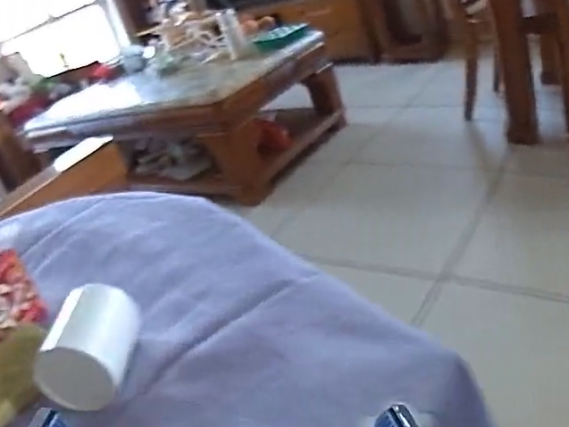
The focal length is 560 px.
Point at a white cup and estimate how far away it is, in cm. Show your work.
Location: (87, 349)
Edge pixels: (48, 332), (129, 364)
Span in pixels = √((129 - 48)² + (364 - 332)²) = 87 px
Actual span ≈ 4.0 cm
Distance = focal length · actual span / span in pixels = 560 · 4.0 / 87 = 25.7 cm
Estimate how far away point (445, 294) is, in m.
1.315
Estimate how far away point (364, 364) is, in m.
0.225
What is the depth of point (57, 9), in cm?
391.8
